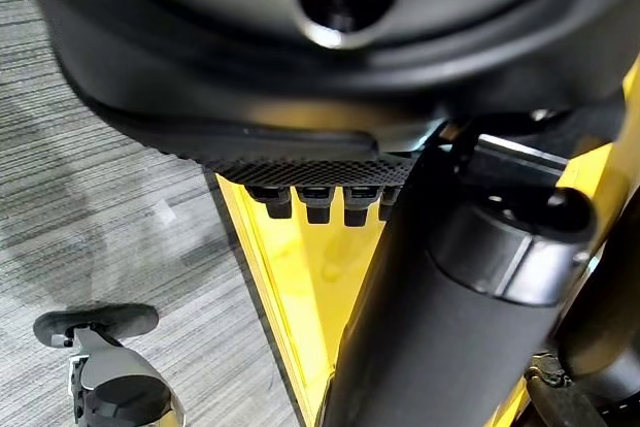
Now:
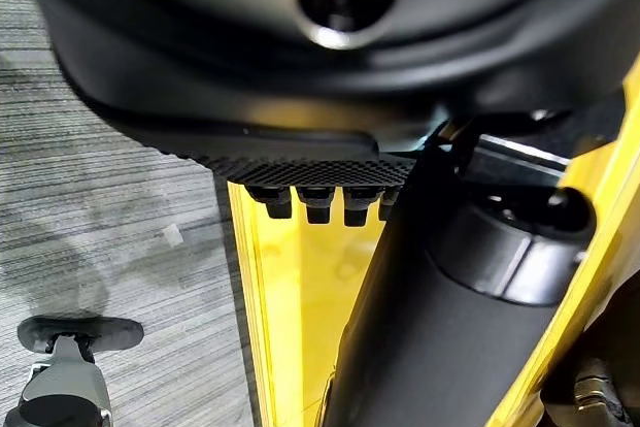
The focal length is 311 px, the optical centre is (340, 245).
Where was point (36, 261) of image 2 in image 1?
[34, 258]
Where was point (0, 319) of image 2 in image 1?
[14, 320]
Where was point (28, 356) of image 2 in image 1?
[50, 353]
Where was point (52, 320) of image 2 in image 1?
[64, 314]
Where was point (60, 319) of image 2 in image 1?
[72, 312]
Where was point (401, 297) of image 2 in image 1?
on the gripper
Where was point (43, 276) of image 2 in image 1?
[45, 272]
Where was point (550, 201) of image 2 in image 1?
on the gripper
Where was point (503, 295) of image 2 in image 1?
on the gripper
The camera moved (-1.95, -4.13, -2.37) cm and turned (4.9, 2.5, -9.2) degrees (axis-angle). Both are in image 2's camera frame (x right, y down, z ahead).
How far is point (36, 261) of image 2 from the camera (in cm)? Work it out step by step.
In image 1: (34, 258)
Lens distortion: small
Without the rotation = (34, 258) rotated by (-4.9, -2.5, 9.2) degrees = (6, 233)
Parallax in x = 6 - 36 = -30 px
Pixels from centre = 6 - 340 = -334 px
Depth = (focal length * move right - pixels from centre * move ahead) / parallax = (311 * (-1.95) - (-334) * (-2.37)) / (-30) = (-606.45 - 791.58) / (-30) = -1398.03 / (-30) = 46.6 cm
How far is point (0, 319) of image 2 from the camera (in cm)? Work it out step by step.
In image 1: (14, 320)
Lens distortion: small
Without the rotation = (14, 320) rotated by (-4.9, -2.5, 9.2) degrees = (-33, 295)
Parallax in x = -33 - 0 = -33 px
Pixels from centre = -33 - 340 = -373 px
Depth = (focal length * move right - pixels from centre * move ahead) / parallax = (311 * (-1.95) - (-373) * (-2.37)) / (-33) = (-606.45 - 884.01) / (-33) = -1490.46 / (-33) = 45.2 cm
